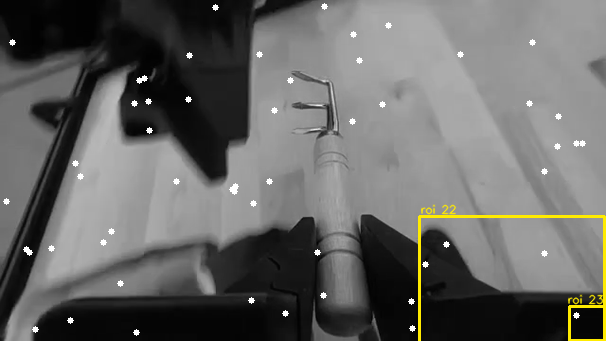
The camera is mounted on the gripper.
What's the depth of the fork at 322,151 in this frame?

Roughly 13.2 cm.

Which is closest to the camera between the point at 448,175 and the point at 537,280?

The point at 537,280.

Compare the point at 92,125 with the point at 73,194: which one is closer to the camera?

The point at 73,194.

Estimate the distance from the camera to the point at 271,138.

Roughly 34.8 cm.

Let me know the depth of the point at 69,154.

Roughly 44.4 cm.

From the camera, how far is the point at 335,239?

Roughly 9.5 cm.

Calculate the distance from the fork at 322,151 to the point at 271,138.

Roughly 22.3 cm.

